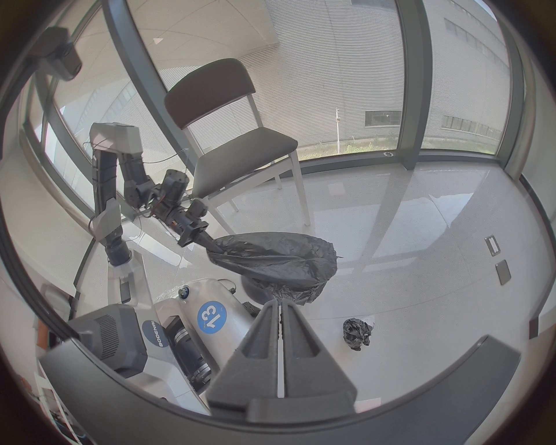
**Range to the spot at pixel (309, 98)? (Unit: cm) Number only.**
71

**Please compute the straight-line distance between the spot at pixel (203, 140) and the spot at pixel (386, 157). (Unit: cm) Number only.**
129

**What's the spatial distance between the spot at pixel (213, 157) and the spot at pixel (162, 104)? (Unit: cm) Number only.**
55

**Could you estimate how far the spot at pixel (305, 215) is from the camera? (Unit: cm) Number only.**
71

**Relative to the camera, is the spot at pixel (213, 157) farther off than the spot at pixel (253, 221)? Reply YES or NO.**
NO

